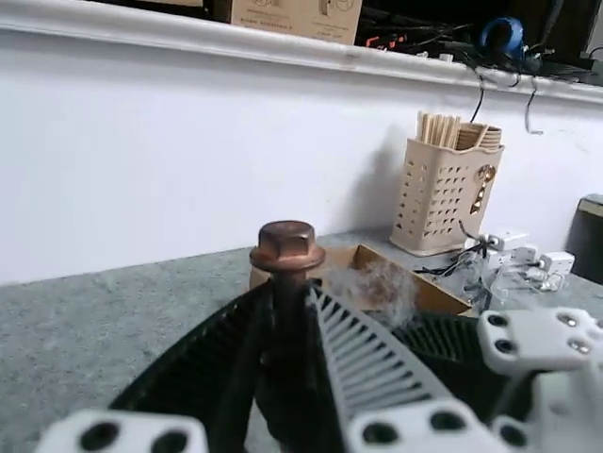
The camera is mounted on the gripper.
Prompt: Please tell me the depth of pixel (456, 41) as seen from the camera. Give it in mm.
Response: 704mm

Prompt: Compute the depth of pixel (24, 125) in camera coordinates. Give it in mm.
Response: 386mm

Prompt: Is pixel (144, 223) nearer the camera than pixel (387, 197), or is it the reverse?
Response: Pixel (144, 223)

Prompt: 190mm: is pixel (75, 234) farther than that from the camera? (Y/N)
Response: Y

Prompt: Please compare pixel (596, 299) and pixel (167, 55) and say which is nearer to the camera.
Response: Pixel (167, 55)

